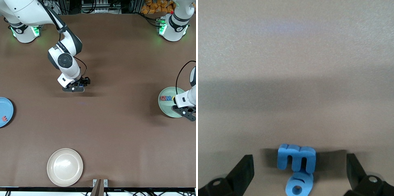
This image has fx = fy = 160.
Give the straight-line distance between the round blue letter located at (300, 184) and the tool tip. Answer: Around 26 mm, I'd say.
